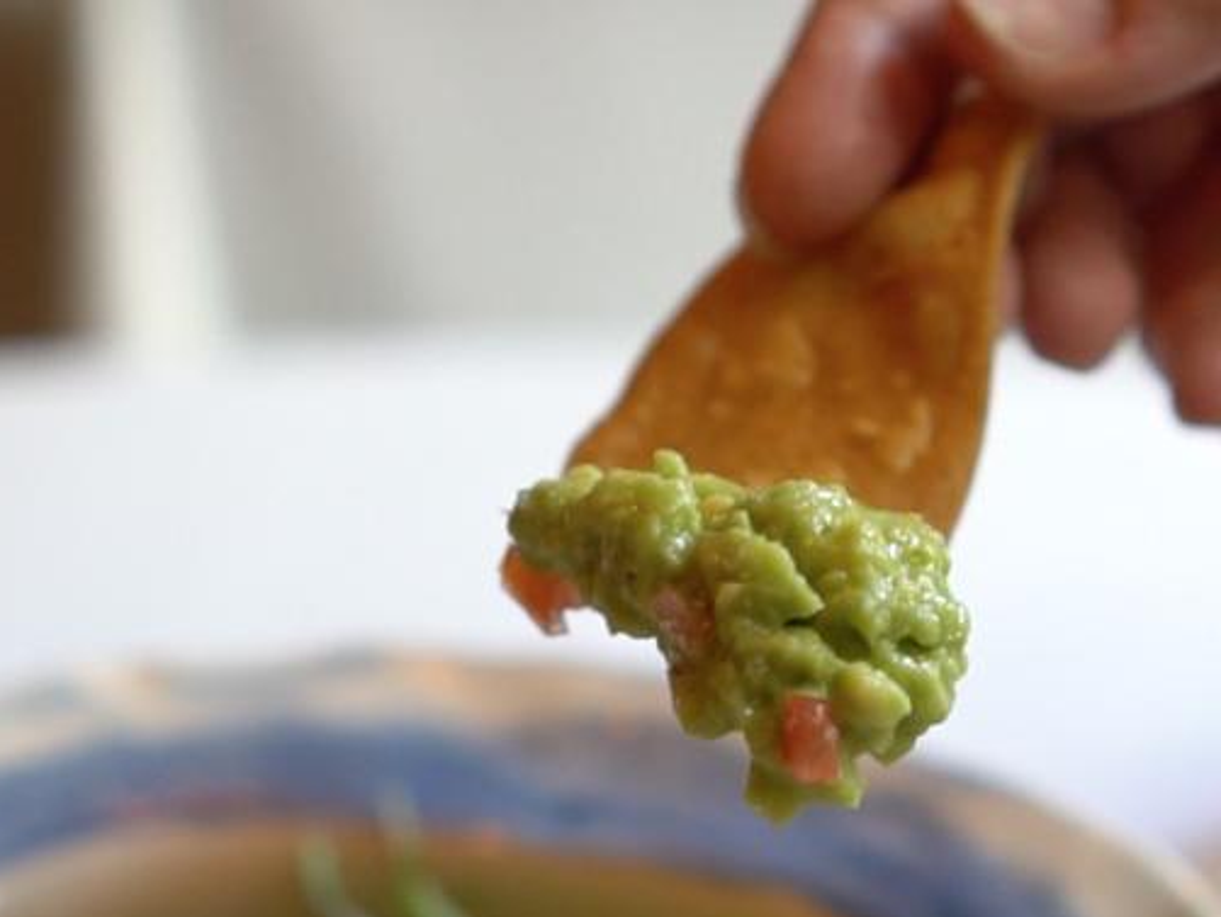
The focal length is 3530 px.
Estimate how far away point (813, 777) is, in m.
0.283
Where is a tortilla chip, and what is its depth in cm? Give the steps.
Pixel: (845, 344)
Opposite edges: (572, 460), (1034, 139)
Size in the image = √((1034 − 572)² + (460 − 139)²) = 563 px
Real size ≈ 5.4 cm
Depth = focal length × real size ÷ size in the image = 3530 × 5.4 ÷ 563 = 33.9 cm
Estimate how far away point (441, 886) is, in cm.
39.8
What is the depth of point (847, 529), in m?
0.286
